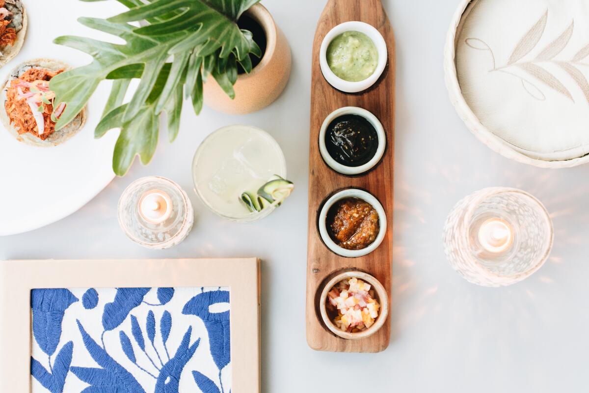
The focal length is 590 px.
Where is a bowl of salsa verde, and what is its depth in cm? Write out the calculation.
Pixel: (353, 56)
Opposite edges: (339, 89), (366, 23)
Apparent size = √((366 − 339)² + (89 − 23)²) = 71 px
Real size ≈ 6.8 cm
Distance from the camera = focal length × real size ÷ apparent size = 590 × 6.8 ÷ 71 = 56.5 cm
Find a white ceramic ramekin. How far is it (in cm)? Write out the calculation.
Pixel: (379, 49)
Opposite edges: (338, 89), (368, 24)
Apparent size = √((368 − 338)² + (89 − 24)²) = 72 px
Real size ≈ 6.7 cm
Distance from the camera = focal length × real size ÷ apparent size = 590 × 6.7 ÷ 72 = 54.9 cm
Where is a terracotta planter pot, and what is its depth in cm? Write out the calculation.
Pixel: (261, 74)
Opposite edges: (230, 113), (281, 30)
Apparent size = √((281 − 230)² + (113 − 30)²) = 97 px
Real size ≈ 8.8 cm
Distance from the camera = focal length × real size ÷ apparent size = 590 × 8.8 ÷ 97 = 53.5 cm
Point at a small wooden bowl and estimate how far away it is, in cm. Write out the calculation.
Pixel: (378, 296)
Opposite edges: (319, 310), (388, 300)
Apparent size = √((388 − 319)² + (310 − 300)²) = 70 px
Real size ≈ 6.6 cm
Distance from the camera = focal length × real size ÷ apparent size = 590 × 6.6 ÷ 70 = 55.6 cm
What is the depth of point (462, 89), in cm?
56.8
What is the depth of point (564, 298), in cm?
60.3
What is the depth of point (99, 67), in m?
0.479
